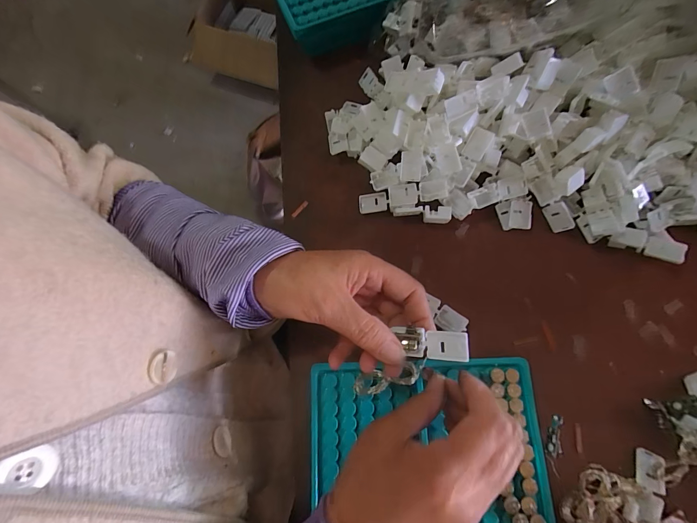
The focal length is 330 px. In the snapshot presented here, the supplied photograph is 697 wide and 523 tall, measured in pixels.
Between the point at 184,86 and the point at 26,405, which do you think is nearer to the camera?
the point at 26,405

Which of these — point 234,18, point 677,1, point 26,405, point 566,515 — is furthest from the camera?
point 234,18

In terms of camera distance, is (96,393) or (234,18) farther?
(234,18)

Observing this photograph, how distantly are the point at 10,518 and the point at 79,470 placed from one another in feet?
0.11

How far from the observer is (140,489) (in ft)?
0.64

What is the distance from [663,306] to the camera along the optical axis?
30.1cm

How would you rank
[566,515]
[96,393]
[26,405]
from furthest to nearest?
[566,515], [96,393], [26,405]

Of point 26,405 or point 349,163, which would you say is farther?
point 349,163

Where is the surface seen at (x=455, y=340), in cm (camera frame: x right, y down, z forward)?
(7.2, 5.3, 21.8)

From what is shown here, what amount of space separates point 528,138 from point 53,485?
418 mm

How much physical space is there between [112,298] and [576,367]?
0.36m

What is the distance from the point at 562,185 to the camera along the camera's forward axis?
29.5 cm

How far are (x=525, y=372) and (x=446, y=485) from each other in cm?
14.6

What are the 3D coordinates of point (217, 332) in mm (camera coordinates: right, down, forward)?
(-110, 59, 272)

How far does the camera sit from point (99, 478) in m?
0.18

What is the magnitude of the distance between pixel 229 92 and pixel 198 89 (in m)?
0.18

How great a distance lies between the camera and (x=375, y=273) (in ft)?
0.79

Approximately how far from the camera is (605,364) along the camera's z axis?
0.29 metres

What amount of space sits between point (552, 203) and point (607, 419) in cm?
19.5

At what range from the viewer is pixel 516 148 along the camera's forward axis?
0.33 m

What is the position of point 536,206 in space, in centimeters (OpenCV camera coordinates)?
(18.6, -5.5, 32.3)

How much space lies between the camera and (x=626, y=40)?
11.98 inches

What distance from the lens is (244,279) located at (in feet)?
0.73
